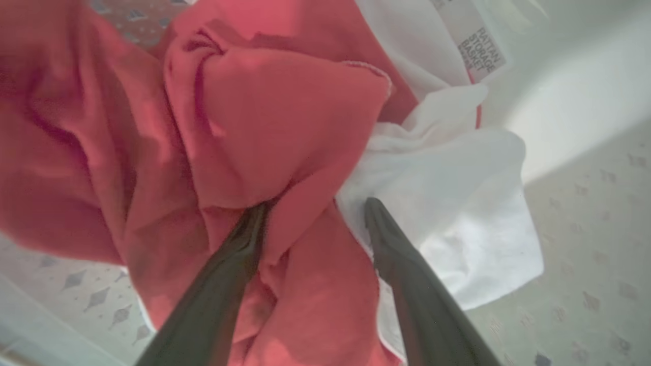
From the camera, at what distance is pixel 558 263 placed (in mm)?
127

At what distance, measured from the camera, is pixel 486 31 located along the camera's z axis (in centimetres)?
12.0

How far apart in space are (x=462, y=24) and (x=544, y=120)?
6.9cm

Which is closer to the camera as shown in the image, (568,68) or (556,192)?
(568,68)

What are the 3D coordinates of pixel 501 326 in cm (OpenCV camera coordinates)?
(9.3, 7.9, 12.8)

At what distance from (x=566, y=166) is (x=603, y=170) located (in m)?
0.017

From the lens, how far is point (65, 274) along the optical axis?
111mm

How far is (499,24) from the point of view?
0.386 ft

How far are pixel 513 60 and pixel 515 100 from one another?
21 mm

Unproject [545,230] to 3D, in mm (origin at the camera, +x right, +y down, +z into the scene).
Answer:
(127, 31, 140)

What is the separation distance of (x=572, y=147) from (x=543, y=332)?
0.099 metres

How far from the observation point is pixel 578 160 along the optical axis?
0.135 m

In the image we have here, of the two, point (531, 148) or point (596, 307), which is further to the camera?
point (531, 148)

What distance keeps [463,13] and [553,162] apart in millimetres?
99

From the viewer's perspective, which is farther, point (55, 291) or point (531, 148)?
point (531, 148)

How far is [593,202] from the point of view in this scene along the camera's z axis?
12.7 cm

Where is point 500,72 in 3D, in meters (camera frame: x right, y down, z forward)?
(0.091, -0.053, 0.127)

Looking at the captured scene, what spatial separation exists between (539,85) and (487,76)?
26 mm

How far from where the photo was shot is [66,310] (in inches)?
4.32

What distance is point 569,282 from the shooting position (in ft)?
0.387

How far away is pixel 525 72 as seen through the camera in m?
0.124
